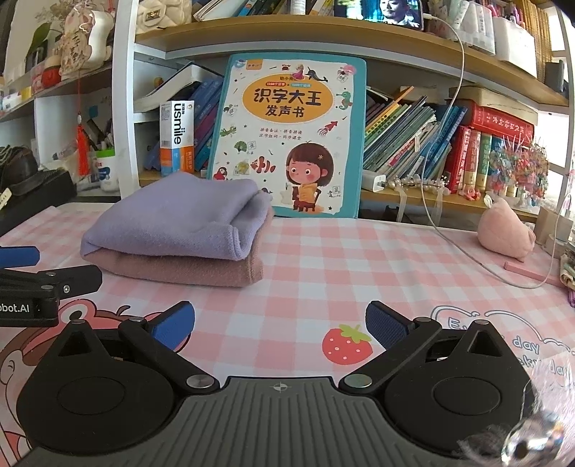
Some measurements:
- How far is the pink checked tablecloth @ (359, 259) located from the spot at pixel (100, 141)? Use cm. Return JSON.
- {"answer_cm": 73.4}
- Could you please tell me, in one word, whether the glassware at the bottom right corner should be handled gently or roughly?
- Gently
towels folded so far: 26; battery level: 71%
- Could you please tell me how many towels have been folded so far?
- 26 towels
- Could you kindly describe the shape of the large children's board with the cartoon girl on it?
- It is a rectangle with rounded corners.
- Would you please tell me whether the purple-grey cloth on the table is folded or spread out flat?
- The purple-grey cloth is folded.
